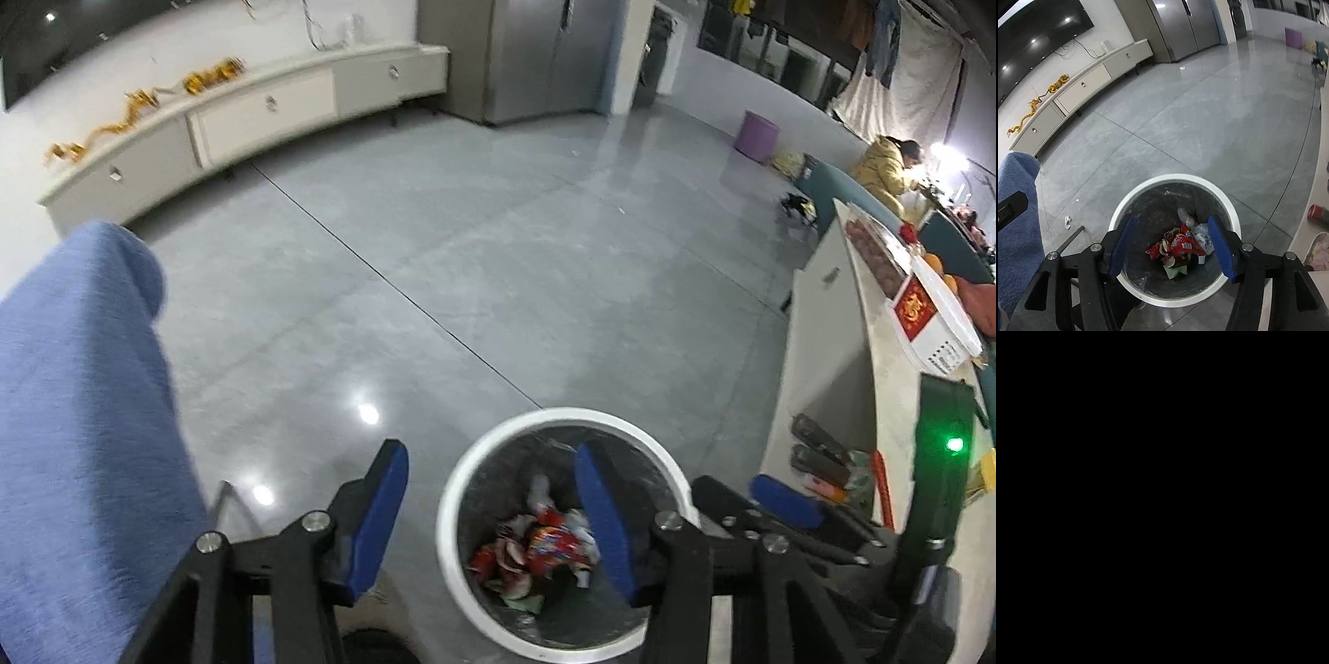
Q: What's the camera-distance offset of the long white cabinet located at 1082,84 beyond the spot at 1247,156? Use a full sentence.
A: Seen from the camera, the long white cabinet located at 1082,84 lies further off than the spot at 1247,156 by about 68 centimeters.
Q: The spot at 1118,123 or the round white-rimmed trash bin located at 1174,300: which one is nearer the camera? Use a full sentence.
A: In the depth comparison of the spot at 1118,123 and the round white-rimmed trash bin located at 1174,300, the closer one is the round white-rimmed trash bin located at 1174,300.
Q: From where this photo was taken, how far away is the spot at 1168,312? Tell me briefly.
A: The spot at 1168,312 is at a depth of 34 centimeters.
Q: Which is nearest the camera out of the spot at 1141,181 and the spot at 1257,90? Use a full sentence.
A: Between the spot at 1141,181 and the spot at 1257,90, the one closer to the camera is the spot at 1141,181.
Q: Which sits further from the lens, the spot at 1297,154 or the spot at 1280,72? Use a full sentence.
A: From the camera's viewpoint, the farther of the spot at 1280,72 and the spot at 1297,154 is the spot at 1280,72.
